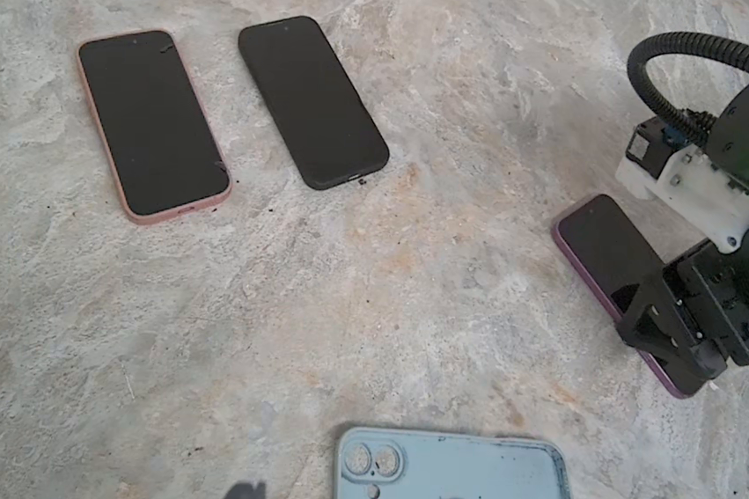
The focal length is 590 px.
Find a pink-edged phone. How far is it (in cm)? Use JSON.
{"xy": [148, 112], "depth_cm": 42.2}
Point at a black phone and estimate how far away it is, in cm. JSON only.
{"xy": [312, 101], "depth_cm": 46.8}
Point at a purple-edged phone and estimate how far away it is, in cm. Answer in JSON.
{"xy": [599, 240], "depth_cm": 47.0}
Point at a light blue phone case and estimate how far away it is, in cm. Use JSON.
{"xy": [506, 475], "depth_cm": 36.4}
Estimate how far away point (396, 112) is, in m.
0.50
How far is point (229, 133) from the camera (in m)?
0.44
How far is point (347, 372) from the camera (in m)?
0.37
